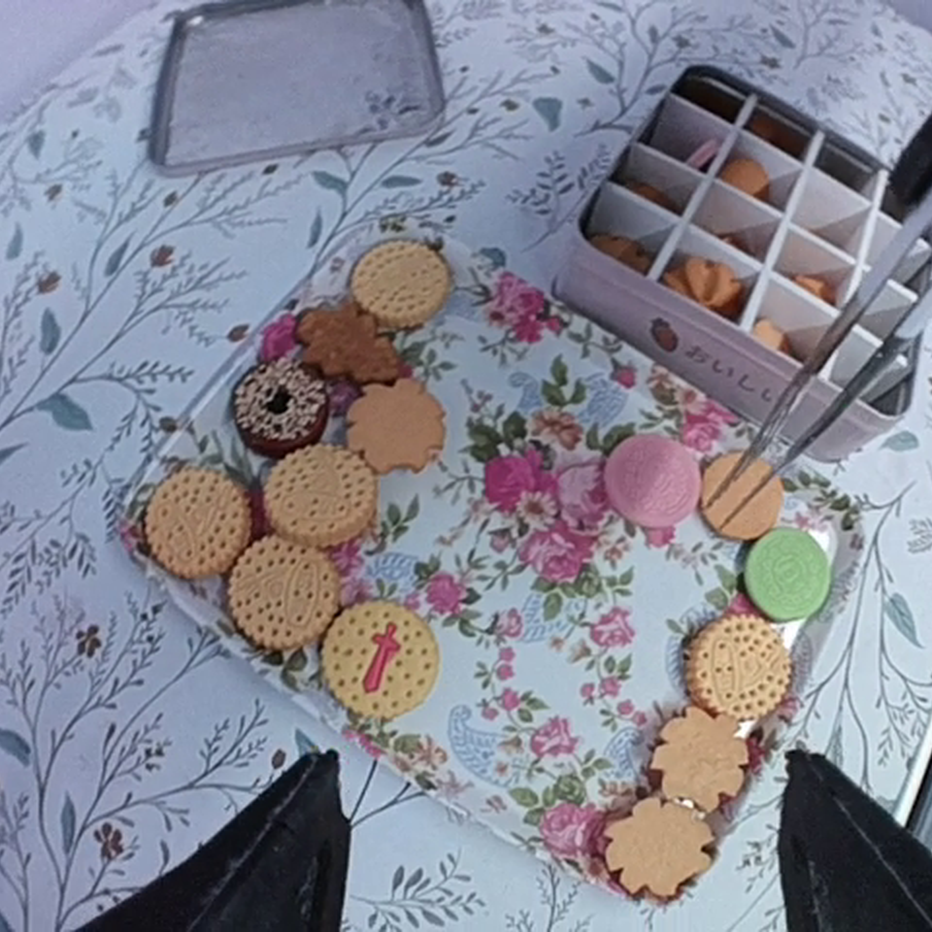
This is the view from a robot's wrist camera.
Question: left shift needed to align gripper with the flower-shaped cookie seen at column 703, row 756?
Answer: Nope.

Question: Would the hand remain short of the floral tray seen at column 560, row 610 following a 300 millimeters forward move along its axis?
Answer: Nope.

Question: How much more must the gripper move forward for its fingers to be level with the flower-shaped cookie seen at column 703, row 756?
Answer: 112 millimeters.

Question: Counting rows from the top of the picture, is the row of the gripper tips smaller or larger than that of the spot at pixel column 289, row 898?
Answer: The row number is smaller for the gripper tips.

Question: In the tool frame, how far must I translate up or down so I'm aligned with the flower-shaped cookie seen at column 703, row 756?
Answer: 133 millimeters down.

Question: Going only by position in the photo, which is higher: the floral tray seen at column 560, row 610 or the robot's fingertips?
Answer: In the photo, the floral tray seen at column 560, row 610 appears higher than the robot's fingertips.

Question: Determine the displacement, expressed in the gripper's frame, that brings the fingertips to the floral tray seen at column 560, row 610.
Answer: 1 millimeter left, 90 millimeters down and 158 millimeters forward.

